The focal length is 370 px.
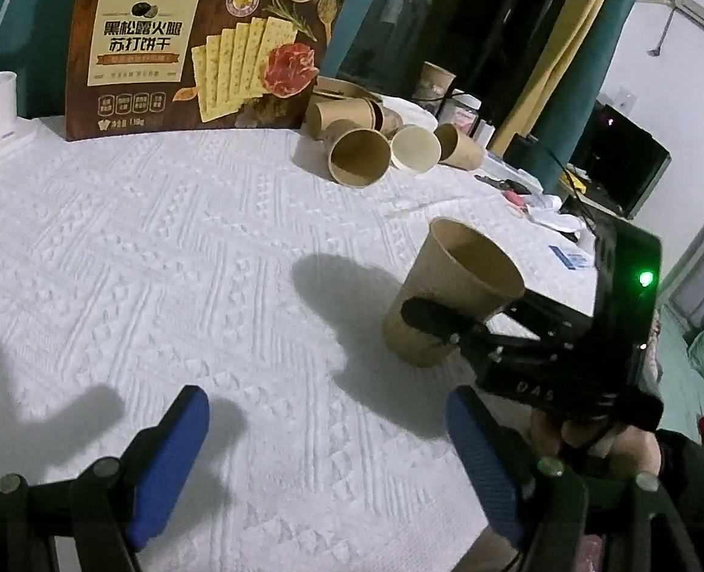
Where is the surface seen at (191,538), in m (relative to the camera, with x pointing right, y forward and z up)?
(-0.070, 0.127, -0.113)

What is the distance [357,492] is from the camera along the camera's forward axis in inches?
6.93

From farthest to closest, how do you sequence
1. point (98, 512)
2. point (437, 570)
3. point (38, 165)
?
point (38, 165)
point (437, 570)
point (98, 512)

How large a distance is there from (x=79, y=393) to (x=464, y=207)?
502mm

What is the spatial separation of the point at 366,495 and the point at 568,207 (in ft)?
4.764

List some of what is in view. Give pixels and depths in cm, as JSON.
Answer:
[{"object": "table", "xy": [137, 266], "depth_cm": 22.5}, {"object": "brown paper cup", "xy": [452, 297], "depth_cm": 21.4}, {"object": "cracker box", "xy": [204, 37], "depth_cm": 32.2}]

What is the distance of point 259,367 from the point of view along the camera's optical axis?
21.0 cm

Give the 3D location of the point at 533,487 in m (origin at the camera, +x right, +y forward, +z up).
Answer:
(0.042, 0.067, -0.045)

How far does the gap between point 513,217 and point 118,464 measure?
2.002ft

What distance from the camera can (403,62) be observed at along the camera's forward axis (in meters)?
1.234

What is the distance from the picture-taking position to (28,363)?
14.3cm

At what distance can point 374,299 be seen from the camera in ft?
0.970

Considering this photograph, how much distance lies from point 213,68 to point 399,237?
29.3cm

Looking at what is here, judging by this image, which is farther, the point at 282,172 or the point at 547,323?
the point at 282,172

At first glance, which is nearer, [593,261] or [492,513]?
[492,513]

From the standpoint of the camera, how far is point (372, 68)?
1.323m

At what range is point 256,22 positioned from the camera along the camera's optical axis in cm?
34.6

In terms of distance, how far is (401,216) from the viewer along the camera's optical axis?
1.361ft
